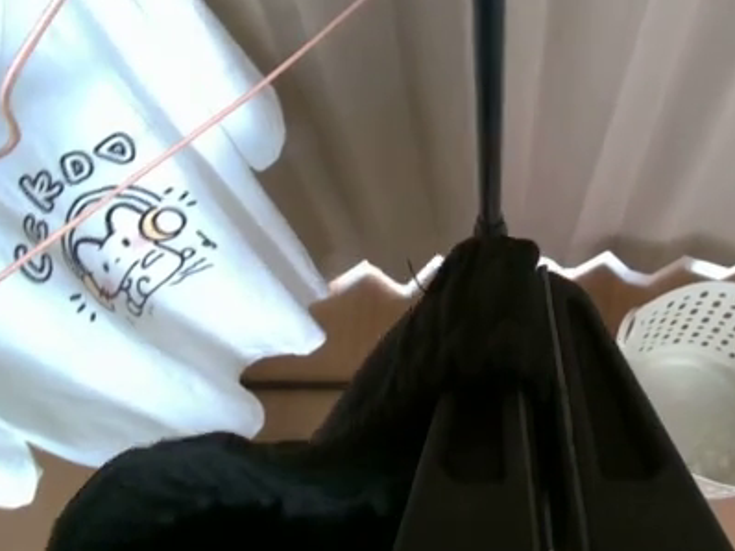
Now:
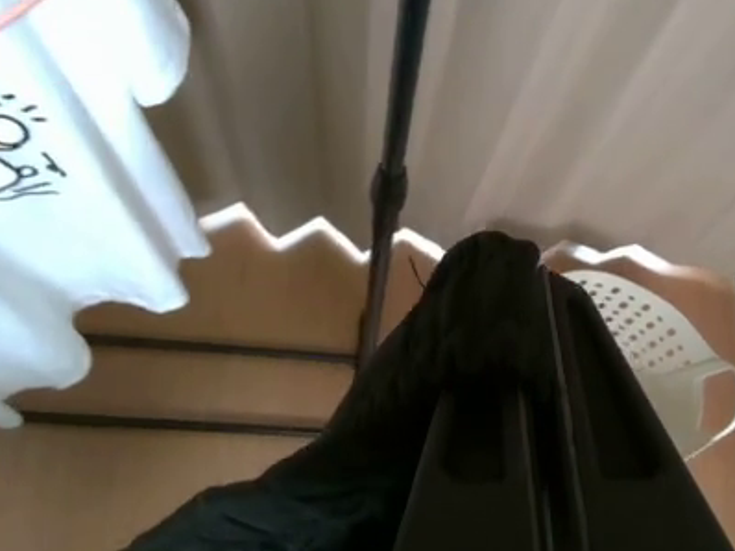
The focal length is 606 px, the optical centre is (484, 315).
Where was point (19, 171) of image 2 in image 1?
[182, 254]
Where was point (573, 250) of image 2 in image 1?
[692, 265]
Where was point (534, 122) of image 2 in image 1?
[635, 144]
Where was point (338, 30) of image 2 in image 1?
[437, 89]
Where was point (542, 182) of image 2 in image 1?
[651, 200]
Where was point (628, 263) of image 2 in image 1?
out of view
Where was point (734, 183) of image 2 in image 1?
out of view
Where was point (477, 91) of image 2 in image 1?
[574, 123]
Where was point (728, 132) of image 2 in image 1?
out of view
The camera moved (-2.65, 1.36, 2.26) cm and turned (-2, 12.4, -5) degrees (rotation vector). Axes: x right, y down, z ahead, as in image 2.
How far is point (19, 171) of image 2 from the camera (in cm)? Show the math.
Same point in image 1: (182, 254)
Lens distortion: too large to triangulate
Estimated depth ≈ 61.1 cm
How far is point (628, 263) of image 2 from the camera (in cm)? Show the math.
Same point in image 1: out of view, so can't triangulate
Estimated depth ≈ 152.6 cm
